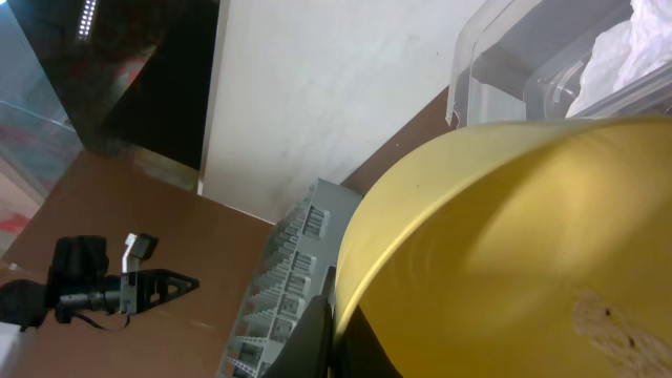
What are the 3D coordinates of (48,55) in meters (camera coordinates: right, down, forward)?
(-0.707, -0.331, 0.840)

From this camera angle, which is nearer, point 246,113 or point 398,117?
point 398,117

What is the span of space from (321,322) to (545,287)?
11.9 cm

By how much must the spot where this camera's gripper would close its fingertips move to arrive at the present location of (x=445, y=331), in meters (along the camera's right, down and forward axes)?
(0.048, 0.026, 0.051)

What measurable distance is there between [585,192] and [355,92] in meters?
0.526

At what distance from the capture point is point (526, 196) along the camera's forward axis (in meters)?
0.132

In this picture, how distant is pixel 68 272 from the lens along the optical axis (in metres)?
0.560

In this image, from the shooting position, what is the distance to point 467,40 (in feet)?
1.007

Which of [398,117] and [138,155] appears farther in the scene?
[138,155]

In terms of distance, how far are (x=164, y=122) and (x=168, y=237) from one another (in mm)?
439

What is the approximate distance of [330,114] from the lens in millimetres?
692

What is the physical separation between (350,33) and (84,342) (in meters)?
1.124

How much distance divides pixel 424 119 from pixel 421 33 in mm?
146

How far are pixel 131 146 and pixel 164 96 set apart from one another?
1.262 feet

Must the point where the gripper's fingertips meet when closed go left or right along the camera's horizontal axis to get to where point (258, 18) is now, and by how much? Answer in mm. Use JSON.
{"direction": "left", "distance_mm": 118}

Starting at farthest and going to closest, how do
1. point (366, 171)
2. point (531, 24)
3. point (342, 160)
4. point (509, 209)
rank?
point (342, 160), point (366, 171), point (531, 24), point (509, 209)

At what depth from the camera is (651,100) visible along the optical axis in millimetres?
140

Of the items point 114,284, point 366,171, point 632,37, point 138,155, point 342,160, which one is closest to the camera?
point 632,37

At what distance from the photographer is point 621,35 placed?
248 millimetres

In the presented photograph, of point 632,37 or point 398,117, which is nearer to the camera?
point 632,37

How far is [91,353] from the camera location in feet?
3.234

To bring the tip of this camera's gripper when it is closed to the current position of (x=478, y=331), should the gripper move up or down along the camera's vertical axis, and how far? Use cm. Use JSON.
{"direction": "down", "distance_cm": 2.7}

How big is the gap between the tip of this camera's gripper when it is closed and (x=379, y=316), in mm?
42

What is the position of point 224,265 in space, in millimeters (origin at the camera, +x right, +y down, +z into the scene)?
(-387, 273, 1209)

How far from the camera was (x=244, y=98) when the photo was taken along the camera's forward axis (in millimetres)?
722

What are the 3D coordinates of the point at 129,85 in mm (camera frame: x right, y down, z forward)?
(-511, -258, 849)

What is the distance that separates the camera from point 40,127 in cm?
118.6
